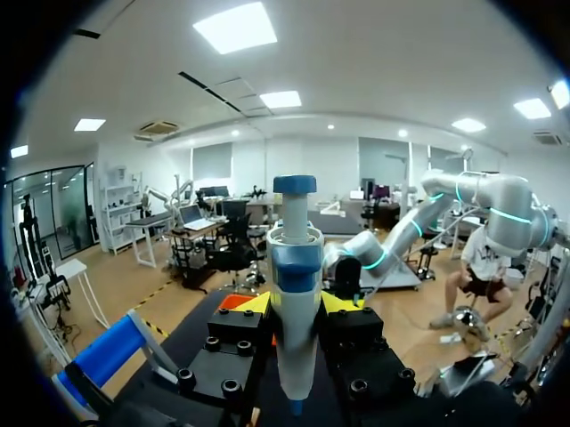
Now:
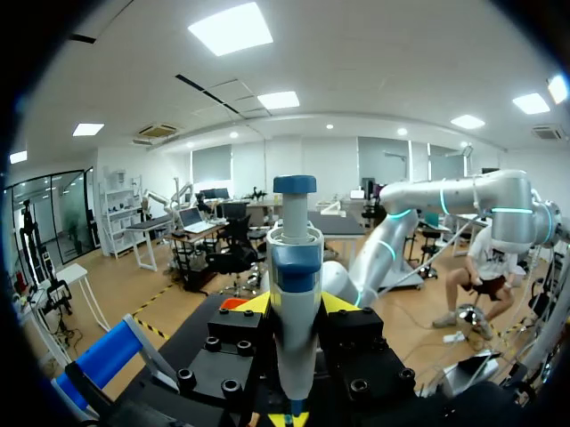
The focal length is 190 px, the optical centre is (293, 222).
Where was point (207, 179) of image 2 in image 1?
[208, 176]
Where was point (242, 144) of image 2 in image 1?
[243, 142]
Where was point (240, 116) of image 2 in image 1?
[242, 115]
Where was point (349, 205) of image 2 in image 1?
[349, 205]
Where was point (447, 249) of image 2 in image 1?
[445, 251]
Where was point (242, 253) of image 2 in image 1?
[242, 251]
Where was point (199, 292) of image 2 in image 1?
[198, 289]
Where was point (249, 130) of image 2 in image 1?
[251, 128]
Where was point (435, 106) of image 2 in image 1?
[436, 108]
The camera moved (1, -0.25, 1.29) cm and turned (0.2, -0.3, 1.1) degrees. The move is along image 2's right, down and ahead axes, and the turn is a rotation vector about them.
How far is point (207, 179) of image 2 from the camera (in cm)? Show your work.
Match in image 1: (208, 176)
Lens distortion: too large to triangulate
Estimated depth: about 554.5 cm
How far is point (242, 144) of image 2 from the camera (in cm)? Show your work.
Match in image 1: (243, 142)
Lens distortion: too large to triangulate
Estimated depth: about 513.8 cm
